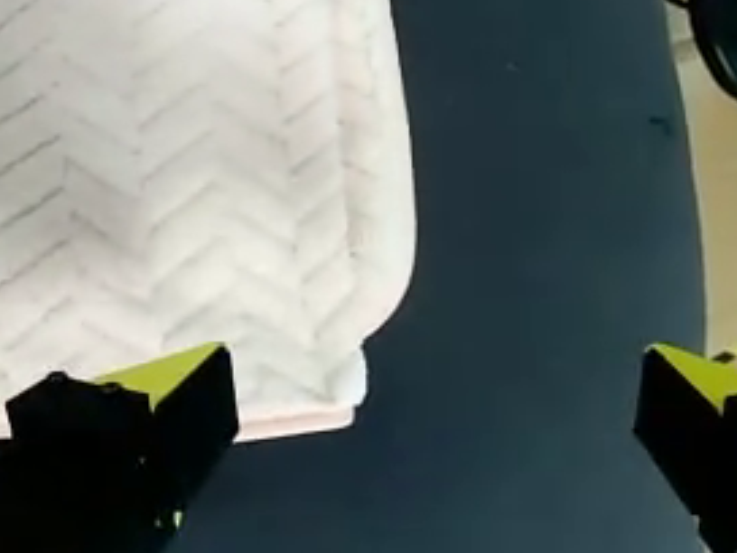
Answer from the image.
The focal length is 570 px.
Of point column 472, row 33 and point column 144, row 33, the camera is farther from point column 472, row 33.
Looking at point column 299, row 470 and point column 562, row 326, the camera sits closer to point column 299, row 470.
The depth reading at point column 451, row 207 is 234 mm.
